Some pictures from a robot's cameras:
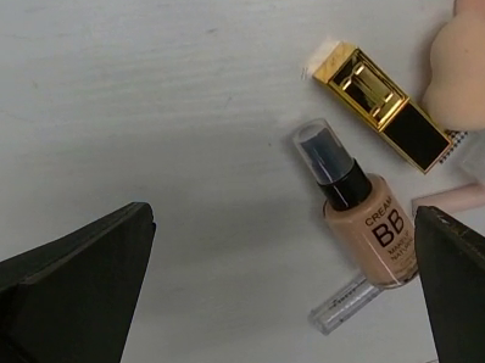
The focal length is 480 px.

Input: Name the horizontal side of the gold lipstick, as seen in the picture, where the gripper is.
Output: left
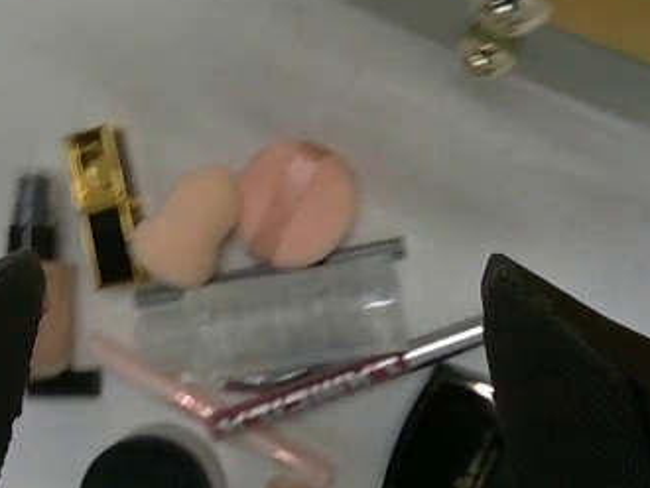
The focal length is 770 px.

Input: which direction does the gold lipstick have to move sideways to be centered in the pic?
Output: right
